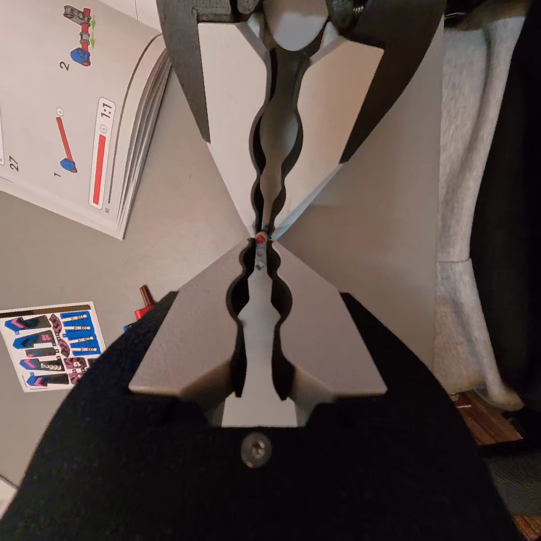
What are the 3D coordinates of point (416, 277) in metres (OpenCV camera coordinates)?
(0.112, 0.005, 0.206)

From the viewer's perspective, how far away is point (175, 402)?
0.062m

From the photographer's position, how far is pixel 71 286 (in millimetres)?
202

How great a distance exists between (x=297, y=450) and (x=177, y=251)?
17.3 centimetres

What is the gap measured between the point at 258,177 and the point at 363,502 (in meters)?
0.119

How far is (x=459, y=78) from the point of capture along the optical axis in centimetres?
22.9

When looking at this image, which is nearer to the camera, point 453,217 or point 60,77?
point 60,77

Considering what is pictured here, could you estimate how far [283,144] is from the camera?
180mm

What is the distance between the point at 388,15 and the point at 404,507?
12.6 cm

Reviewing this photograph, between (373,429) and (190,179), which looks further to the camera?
(190,179)

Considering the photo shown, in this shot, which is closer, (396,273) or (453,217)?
(396,273)

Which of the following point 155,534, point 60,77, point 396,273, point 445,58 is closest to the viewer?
point 155,534

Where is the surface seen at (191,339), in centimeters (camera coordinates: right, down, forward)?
(-2.4, 2.1, 7.7)

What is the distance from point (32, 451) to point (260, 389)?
232 millimetres

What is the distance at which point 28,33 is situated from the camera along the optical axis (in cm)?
14.0

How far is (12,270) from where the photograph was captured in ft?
0.646

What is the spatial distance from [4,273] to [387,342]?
27.4 cm

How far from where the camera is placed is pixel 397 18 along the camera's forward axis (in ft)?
0.275

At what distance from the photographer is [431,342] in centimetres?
22.0

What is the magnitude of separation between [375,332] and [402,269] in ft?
0.463

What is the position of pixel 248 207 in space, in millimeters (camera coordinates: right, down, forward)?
(-12, -34, 140)

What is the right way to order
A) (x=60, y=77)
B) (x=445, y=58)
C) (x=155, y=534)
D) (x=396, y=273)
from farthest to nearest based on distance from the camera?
1. (x=445, y=58)
2. (x=396, y=273)
3. (x=60, y=77)
4. (x=155, y=534)

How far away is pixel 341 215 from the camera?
0.634 ft
